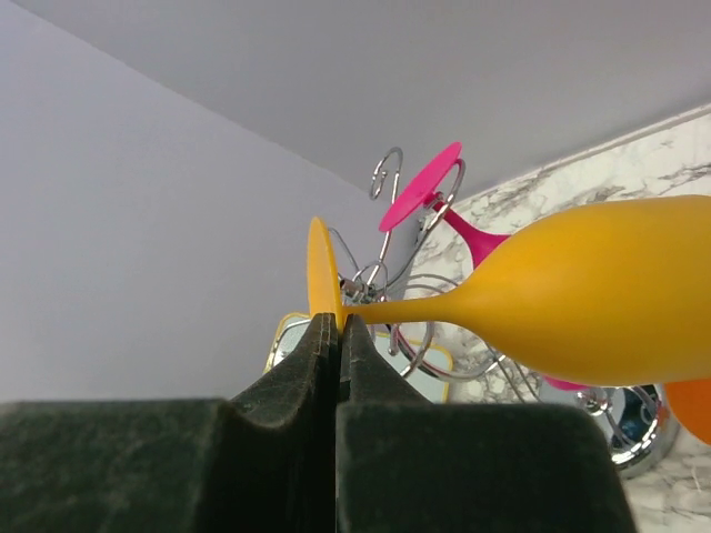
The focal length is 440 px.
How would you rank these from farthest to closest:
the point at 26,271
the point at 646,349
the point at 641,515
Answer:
the point at 26,271, the point at 641,515, the point at 646,349

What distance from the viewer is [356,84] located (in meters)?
0.658

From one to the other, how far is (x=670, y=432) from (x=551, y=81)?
0.423 m

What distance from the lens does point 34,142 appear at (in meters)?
0.668

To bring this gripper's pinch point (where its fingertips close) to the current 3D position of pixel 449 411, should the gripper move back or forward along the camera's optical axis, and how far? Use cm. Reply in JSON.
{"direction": "back", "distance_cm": 11.7}

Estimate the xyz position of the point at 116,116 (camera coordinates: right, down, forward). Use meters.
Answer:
(-0.412, -0.261, 0.731)

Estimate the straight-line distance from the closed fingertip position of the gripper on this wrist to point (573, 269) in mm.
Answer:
83

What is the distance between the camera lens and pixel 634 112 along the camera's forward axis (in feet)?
1.835

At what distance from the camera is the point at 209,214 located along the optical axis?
78.6 centimetres

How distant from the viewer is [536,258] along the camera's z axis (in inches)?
6.27

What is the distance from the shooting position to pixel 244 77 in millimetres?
710

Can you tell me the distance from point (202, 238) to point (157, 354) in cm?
21.3

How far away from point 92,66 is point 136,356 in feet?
1.616

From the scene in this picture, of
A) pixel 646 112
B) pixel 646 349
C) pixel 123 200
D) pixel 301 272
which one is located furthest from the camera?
pixel 301 272

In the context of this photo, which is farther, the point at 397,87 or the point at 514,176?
the point at 514,176

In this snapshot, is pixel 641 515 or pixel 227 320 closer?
pixel 641 515

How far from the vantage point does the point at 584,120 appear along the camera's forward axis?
596 mm

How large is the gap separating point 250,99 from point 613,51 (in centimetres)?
55.5

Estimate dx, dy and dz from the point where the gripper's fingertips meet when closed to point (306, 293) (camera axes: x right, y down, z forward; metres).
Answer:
(-0.098, 0.028, 0.708)

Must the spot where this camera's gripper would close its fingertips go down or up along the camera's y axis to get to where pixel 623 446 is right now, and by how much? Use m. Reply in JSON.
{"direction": "down", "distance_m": 0.157}

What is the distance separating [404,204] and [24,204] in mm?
645

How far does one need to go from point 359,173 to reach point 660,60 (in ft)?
1.764

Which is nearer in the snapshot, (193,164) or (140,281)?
(140,281)

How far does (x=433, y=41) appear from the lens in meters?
0.544

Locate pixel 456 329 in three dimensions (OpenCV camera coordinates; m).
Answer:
(0.161, 0.099, 0.723)

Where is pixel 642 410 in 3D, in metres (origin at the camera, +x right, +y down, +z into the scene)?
(0.281, 0.139, 0.426)

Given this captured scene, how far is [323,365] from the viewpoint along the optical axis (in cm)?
9.9
